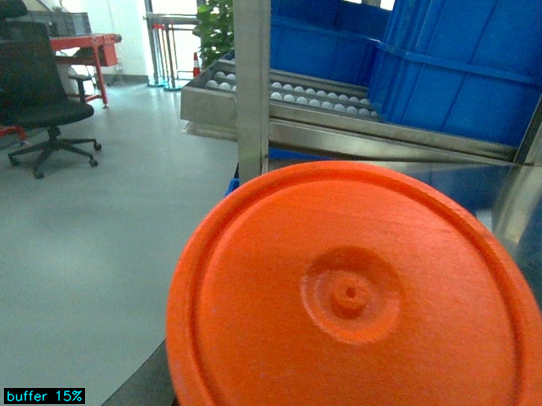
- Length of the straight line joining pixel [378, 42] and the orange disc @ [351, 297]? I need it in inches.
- Approximately 43.8 inches
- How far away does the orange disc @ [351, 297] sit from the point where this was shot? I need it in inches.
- Approximately 2.9 inches
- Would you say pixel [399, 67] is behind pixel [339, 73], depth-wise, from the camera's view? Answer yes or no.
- No
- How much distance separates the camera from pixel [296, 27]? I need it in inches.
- Approximately 43.0 inches
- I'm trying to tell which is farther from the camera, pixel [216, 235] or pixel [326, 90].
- Pixel [326, 90]
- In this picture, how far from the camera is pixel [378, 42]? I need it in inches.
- Approximately 39.9 inches
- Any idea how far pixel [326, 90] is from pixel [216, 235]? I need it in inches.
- Approximately 45.5 inches
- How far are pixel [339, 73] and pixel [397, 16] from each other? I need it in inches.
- Approximately 14.7 inches
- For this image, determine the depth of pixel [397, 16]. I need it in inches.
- Approximately 33.2 inches
